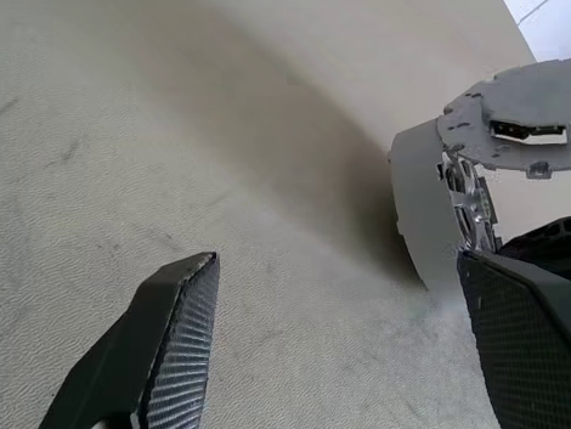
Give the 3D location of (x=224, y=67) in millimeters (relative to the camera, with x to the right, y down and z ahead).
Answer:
(-31, -74, 243)

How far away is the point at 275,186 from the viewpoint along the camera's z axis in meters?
0.225

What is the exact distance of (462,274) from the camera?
0.354 feet

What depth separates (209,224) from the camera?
0.192 meters

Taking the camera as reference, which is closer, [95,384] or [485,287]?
[95,384]

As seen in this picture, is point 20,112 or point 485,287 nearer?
point 485,287

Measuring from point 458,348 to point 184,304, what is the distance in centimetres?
21.2

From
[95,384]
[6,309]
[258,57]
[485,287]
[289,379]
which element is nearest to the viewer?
[95,384]

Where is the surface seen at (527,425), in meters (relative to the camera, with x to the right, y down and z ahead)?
(0.038, 0.033, 0.075)

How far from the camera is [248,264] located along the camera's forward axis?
7.65 inches

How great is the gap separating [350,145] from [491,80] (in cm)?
8.3

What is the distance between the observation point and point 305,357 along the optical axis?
0.626ft

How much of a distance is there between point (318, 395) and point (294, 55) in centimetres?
19.7

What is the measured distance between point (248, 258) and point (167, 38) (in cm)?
11.3

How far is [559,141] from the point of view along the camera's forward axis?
0.197m

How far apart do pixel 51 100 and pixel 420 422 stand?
0.202 metres

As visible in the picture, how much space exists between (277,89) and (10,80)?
0.134 metres

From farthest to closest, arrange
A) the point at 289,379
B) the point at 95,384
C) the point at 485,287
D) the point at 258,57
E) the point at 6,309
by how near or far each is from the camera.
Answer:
1. the point at 258,57
2. the point at 289,379
3. the point at 6,309
4. the point at 485,287
5. the point at 95,384

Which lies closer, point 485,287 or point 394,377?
point 485,287

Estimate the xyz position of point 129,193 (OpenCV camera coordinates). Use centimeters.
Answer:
(-5.7, -0.7, 17.5)

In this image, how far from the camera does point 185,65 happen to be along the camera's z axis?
225mm

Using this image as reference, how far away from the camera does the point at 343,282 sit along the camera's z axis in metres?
0.222

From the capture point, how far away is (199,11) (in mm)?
252
